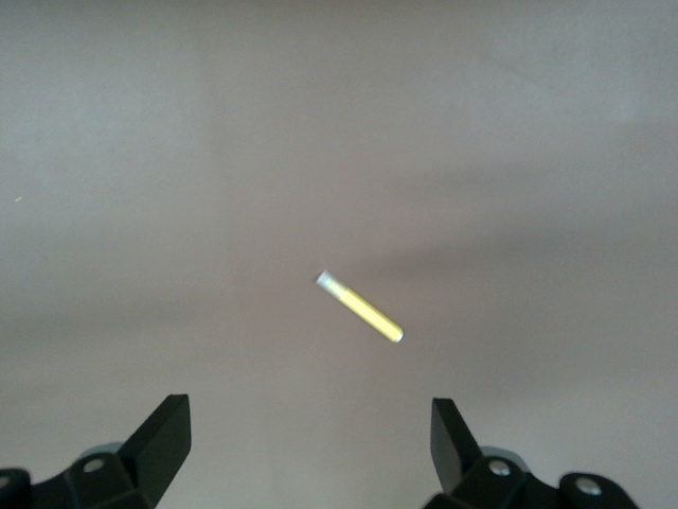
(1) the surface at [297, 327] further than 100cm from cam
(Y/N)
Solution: N
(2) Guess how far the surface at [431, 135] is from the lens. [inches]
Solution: The camera is 18.3in from the surface at [431, 135].
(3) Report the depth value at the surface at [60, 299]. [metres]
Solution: Maybe 0.480m.
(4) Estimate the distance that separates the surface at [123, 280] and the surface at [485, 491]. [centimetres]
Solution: About 48.2cm.
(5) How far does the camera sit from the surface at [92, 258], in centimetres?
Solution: Its depth is about 47.0cm.
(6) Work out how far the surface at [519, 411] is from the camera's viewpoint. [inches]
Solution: Close to 22.8in.
